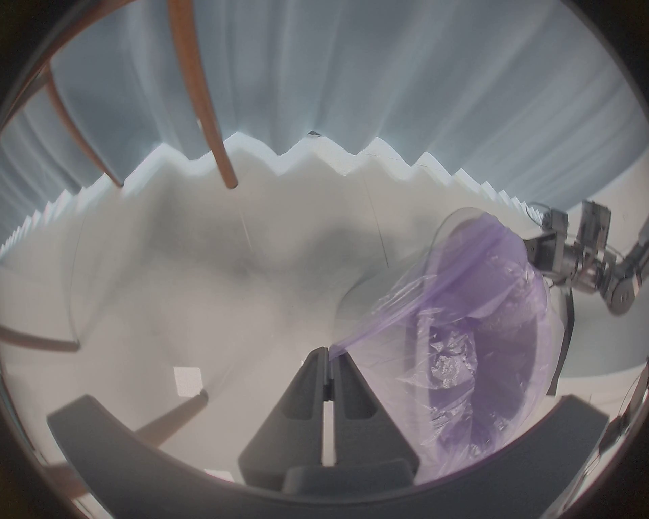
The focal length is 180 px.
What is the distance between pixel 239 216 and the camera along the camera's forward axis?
32.5 centimetres

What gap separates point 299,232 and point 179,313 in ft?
0.896

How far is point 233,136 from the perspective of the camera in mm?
379

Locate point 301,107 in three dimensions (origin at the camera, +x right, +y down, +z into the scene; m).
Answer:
(-0.047, -0.306, 0.280)

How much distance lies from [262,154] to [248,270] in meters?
0.294

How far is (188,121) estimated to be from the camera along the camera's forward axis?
232 millimetres

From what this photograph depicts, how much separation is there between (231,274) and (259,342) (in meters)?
0.129

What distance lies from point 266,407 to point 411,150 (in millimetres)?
674

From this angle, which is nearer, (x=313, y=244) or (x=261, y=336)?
(x=261, y=336)

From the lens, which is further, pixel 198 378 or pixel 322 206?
pixel 322 206

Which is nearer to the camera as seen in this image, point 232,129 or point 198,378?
point 198,378

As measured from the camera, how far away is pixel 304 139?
42.7 cm

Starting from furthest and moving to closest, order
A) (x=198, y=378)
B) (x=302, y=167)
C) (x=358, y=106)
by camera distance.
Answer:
(x=302, y=167)
(x=358, y=106)
(x=198, y=378)

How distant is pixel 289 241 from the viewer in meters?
0.333

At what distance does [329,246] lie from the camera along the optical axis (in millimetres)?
347

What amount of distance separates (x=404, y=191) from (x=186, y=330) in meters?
0.596

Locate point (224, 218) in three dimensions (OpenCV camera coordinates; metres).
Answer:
(-0.199, -0.084, 0.318)

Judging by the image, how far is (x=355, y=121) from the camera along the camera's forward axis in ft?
1.046

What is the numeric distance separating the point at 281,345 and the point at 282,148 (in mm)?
400

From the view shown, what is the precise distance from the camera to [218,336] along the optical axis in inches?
10.09

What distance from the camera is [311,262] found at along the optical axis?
12.99 inches

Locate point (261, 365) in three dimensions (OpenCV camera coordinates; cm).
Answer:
(-10.5, 17.8, 25.8)

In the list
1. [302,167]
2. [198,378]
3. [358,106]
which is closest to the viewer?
[198,378]
